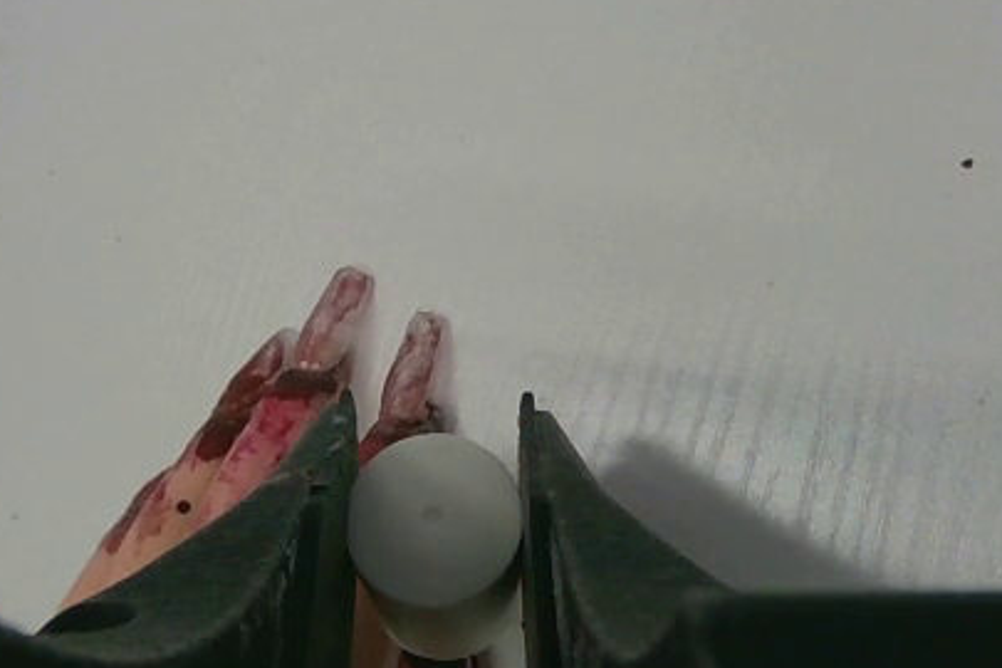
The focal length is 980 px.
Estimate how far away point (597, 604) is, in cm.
7.6
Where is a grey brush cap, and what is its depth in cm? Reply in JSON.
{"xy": [434, 538], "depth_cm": 12.1}
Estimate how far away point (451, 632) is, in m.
0.126
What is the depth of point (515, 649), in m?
0.160
